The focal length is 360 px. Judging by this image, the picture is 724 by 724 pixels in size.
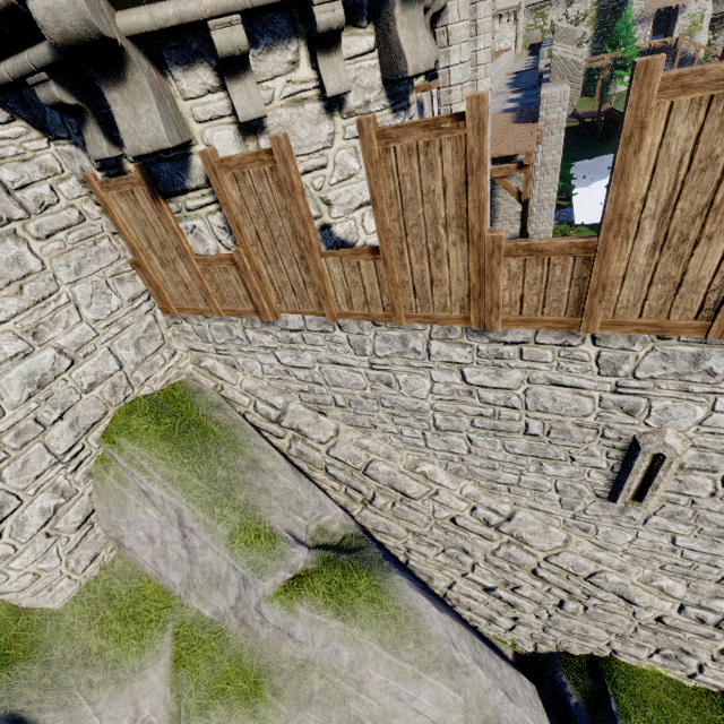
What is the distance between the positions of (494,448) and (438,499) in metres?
1.75

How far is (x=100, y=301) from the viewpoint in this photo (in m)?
5.35

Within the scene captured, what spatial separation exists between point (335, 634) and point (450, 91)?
860cm

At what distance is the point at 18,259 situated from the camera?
175 inches

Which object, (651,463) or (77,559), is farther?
(77,559)

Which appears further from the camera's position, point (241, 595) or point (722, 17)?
point (722, 17)

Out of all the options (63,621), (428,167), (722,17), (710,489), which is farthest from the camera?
(722,17)

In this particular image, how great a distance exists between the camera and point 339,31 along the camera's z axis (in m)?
3.88

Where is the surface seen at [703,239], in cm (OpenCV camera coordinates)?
(273, -98, 289)

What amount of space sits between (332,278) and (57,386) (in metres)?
4.05

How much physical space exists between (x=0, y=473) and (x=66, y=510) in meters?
1.05

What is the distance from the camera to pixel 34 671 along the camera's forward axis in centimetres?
494

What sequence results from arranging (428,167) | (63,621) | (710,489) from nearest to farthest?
(428,167), (710,489), (63,621)

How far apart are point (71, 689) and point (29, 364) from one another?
4.52m

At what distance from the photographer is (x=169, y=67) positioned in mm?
3715

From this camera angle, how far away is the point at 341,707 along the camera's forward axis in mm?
5531

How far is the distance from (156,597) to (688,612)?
893 centimetres

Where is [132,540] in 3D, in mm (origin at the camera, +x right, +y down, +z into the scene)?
(-3577, 2782, 5652)

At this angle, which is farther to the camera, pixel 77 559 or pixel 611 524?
pixel 611 524

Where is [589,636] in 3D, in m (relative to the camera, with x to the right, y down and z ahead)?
(4.76, 5.73, 7.56)

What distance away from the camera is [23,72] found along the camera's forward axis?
3652 millimetres

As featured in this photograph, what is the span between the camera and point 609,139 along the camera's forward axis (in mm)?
42156

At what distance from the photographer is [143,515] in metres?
5.49
